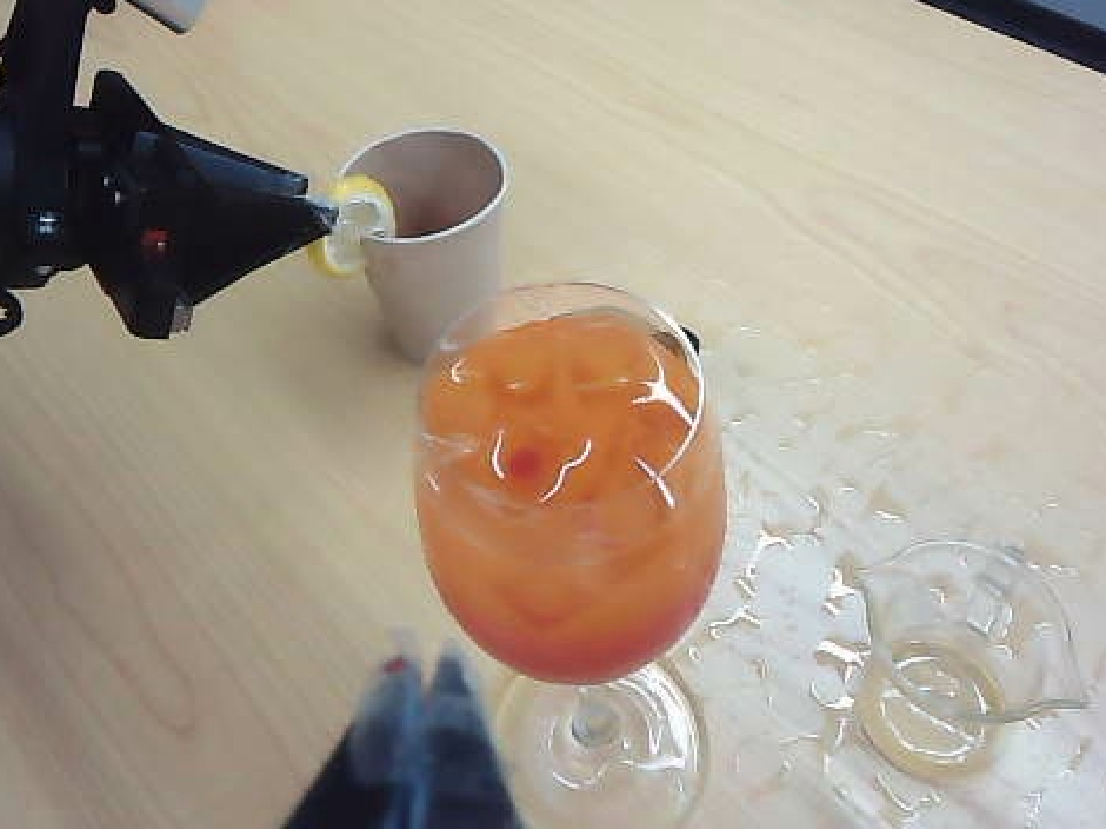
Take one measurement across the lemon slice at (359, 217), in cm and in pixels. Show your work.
True size ~ 4.1 cm
Endpoints: (338, 276), (372, 181)
Size in pixels = sqrt((372 - 338)**2 + (276 - 181)**2) = 101 px
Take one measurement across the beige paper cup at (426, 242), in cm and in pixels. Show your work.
True size ~ 5.7 cm
Endpoints: (365, 257), (500, 224)
Size in pixels = sqrt((500 - 365)**2 + (257 - 224)**2) = 139 px
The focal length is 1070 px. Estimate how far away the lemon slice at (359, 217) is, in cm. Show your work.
Distance from the camera = focal length * true size / size in pixels = 1070 * 4.1 / 101 = 43.4 cm
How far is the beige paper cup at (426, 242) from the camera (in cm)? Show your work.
Distance from the camera = focal length * true size / size in pixels = 1070 * 5.7 / 139 = 43.9 cm
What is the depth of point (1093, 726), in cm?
36.7
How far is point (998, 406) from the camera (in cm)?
46.2
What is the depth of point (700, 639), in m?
0.399
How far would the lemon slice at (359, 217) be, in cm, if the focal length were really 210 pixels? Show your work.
Distance from the camera = focal length * true size / size in pixels = 210 * 4.1 / 101 = 8.5 cm
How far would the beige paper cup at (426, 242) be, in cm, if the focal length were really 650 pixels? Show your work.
Distance from the camera = focal length * true size / size in pixels = 650 * 5.7 / 139 = 26.7 cm
